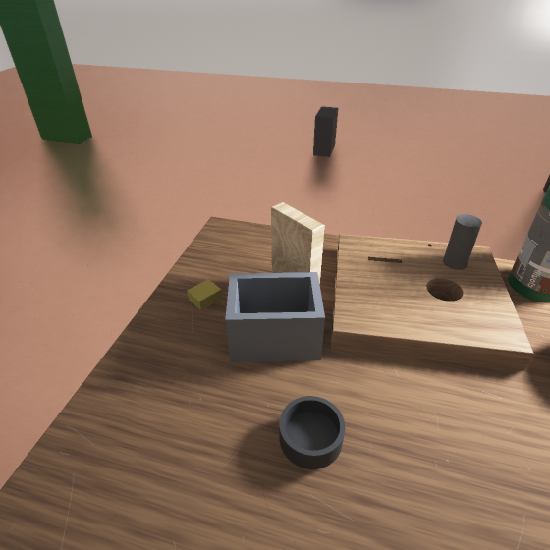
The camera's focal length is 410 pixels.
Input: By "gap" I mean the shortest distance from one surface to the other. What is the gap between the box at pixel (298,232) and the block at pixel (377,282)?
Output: About 19 mm
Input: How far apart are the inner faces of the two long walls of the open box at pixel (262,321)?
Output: About 53 mm
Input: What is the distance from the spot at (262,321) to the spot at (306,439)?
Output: About 112 mm
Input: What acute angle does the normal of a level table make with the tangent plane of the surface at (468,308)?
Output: About 90°
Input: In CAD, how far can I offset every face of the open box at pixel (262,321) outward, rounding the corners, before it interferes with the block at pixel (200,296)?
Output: About 32 mm
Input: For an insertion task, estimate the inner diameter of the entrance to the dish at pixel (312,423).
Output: About 47 mm
